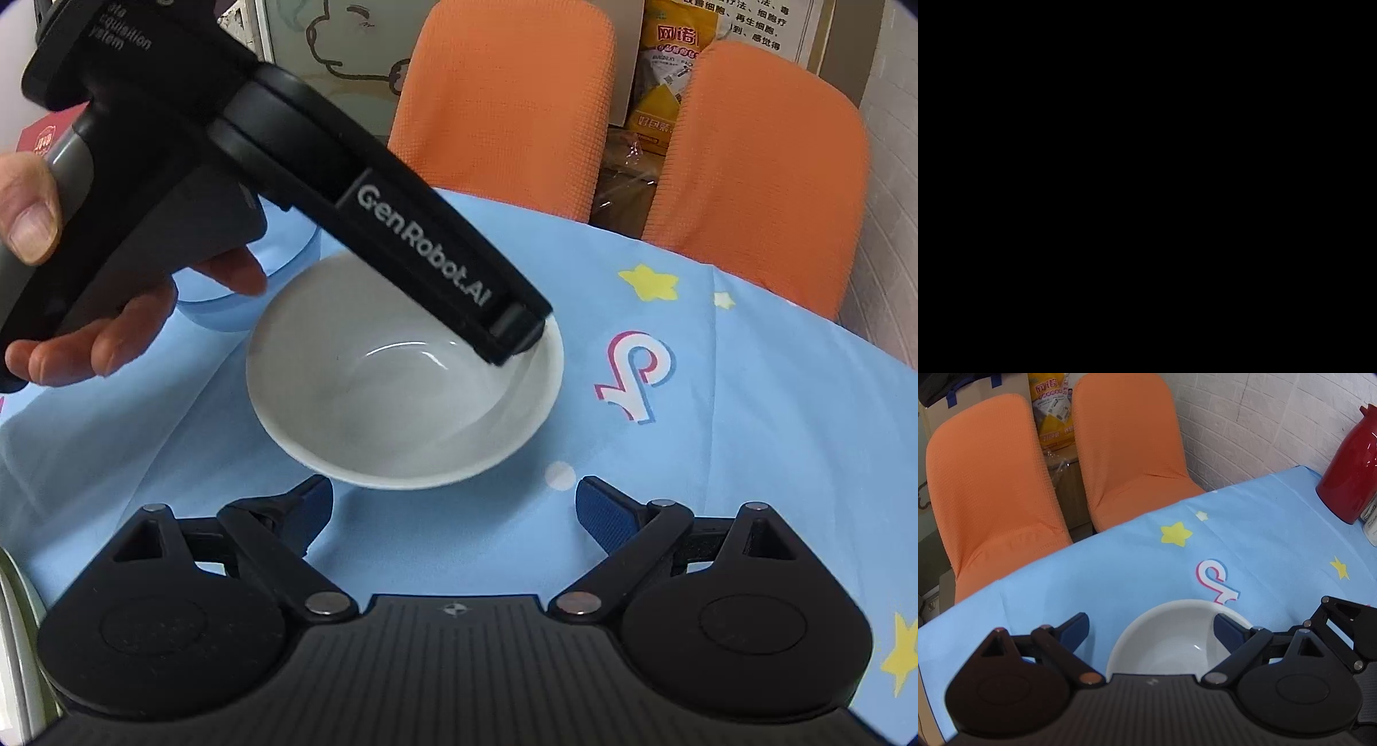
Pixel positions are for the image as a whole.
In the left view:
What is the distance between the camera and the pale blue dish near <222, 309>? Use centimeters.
18
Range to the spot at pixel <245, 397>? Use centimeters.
20
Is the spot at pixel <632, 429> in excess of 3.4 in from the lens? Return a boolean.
True
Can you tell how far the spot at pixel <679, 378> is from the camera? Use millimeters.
201
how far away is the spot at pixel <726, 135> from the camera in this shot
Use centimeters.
48
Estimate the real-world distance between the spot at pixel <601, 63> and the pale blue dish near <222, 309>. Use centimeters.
60
